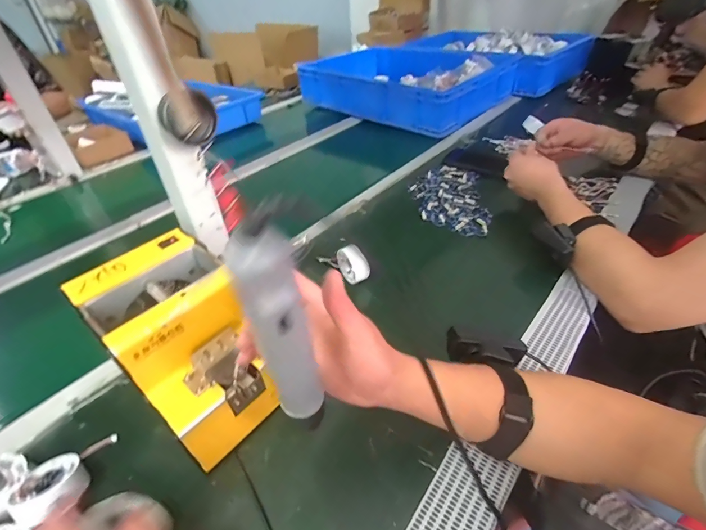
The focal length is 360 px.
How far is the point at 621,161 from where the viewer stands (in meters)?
0.737

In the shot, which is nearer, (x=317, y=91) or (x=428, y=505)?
(x=428, y=505)

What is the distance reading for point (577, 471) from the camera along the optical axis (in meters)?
0.305

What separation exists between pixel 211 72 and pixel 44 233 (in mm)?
1925

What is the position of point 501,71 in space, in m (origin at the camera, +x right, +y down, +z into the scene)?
(0.422, -0.550, 1.035)

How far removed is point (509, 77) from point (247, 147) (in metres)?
0.849

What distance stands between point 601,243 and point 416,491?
379 millimetres

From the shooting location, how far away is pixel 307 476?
34.0 cm

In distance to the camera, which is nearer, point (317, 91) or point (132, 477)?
point (132, 477)

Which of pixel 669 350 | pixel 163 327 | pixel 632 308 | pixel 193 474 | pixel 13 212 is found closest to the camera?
pixel 163 327

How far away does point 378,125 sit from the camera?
1.081 metres

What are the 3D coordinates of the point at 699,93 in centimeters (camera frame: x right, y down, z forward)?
(88.2, -43.6, 92.8)

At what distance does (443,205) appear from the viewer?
0.687 meters

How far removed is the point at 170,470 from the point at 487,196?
666mm

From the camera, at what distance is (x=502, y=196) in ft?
2.343

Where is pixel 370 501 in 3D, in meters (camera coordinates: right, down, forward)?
(0.015, 0.211, 0.325)

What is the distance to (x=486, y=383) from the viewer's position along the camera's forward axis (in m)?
0.306

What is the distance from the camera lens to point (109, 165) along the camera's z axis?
98.9cm

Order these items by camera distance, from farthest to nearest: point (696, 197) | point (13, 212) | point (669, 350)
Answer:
point (696, 197) > point (13, 212) > point (669, 350)

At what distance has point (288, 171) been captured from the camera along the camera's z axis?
123.5 centimetres

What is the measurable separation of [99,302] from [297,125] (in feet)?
3.440

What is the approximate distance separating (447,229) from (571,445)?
39.7 cm

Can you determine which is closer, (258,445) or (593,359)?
(258,445)
